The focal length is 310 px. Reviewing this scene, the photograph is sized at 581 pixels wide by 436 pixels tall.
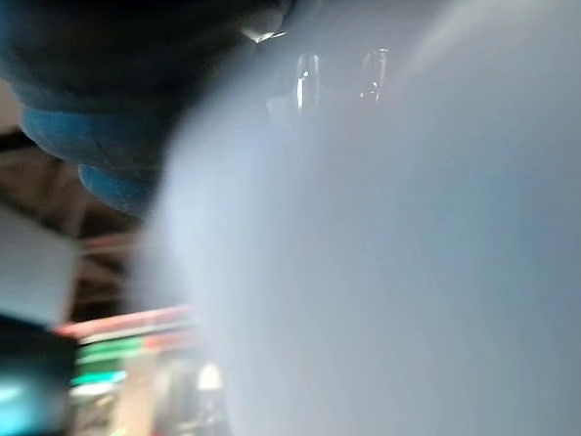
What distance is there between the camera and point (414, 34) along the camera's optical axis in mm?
67

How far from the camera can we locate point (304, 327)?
68 mm

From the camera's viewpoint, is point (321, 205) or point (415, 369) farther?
point (321, 205)

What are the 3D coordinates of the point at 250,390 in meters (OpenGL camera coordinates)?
(-0.011, -0.046, -0.080)

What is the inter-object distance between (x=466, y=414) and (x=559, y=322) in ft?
0.146

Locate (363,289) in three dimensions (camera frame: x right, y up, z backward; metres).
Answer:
(0.016, -0.016, -0.066)

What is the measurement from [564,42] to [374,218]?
3.10 inches

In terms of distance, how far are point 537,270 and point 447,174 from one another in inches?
2.09

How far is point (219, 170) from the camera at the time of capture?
75 millimetres

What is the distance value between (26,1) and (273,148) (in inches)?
1.79

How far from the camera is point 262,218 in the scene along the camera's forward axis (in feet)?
0.359

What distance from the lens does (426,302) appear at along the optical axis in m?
0.065

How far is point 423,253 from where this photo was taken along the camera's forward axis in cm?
7.0

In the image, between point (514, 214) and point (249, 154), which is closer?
point (249, 154)

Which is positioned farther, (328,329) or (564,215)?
(564,215)

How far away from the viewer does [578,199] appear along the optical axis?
108mm

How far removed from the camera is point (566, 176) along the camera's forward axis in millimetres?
110

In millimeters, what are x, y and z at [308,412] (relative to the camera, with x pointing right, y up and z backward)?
(4, -42, -65)

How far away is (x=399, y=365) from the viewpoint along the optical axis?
2.36 inches

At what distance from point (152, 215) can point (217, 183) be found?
0.027 meters

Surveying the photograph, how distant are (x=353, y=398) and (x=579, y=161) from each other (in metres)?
0.113
